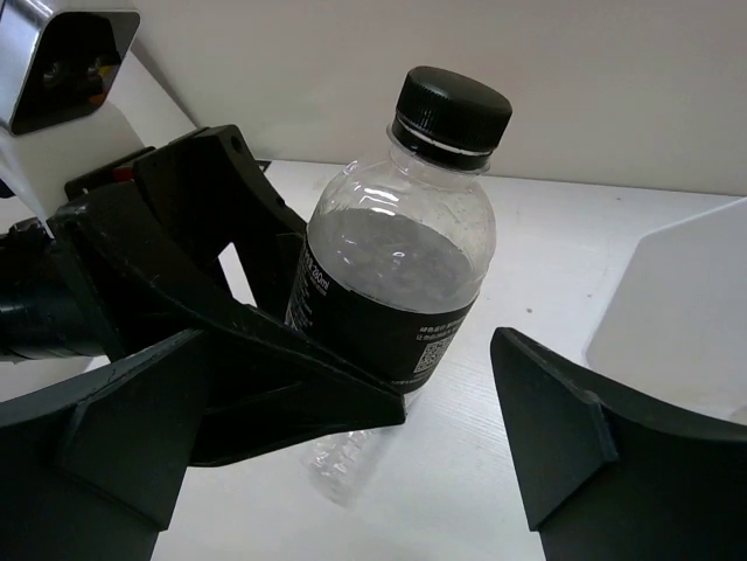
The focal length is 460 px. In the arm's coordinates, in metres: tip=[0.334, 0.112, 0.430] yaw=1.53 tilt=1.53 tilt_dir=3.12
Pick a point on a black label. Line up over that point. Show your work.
Black label: pixel (400, 345)
Spot straight below the gripper: (354, 338)
Offset right in the picture ≈ 0.014 m
Offset up in the picture ≈ -0.002 m
Picture right, in the arm's axes = (cos(yaw), sin(yaw)) = (cos(1.53), sin(1.53)) = (0.041, 0.999)
Picture up, in the arm's axes = (-sin(yaw), cos(yaw)) = (-0.999, 0.041)
Move = offset right × picture right + offset up × picture up = 0.014 × (0.041, 0.999) + (-0.002) × (-0.999, 0.041) = (0.003, 0.014) m
Goal = tip + move = (0.334, 0.112) + (0.003, 0.014) = (0.337, 0.126) m
Distance to move = √(0.003² + 0.014²) = 0.014 m
Lined up before moving (within 0.02 m)? 0.014 < 0.02, so yes
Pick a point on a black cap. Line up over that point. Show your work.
Black cap: pixel (452, 119)
Spot straight below the gripper: (354, 338)
Offset right in the picture ≈ 0.046 m
Offset up in the picture ≈ 0.030 m
Picture right, in the arm's axes = (cos(yaw), sin(yaw)) = (cos(1.53), sin(1.53)) = (0.041, 0.999)
Picture up, in the arm's axes = (-sin(yaw), cos(yaw)) = (-0.999, 0.041)
Move = offset right × picture right + offset up × picture up = 0.046 × (0.041, 0.999) + 0.030 × (-0.999, 0.041) = (-0.028, 0.047) m
Goal = tip + move = (0.334, 0.112) + (-0.028, 0.047) = (0.306, 0.159) m
Distance to move = √((-0.028)² + 0.047²) = 0.055 m
Lined up before moving (within 0.02 m)? 0.055 ≥ 0.02, so no
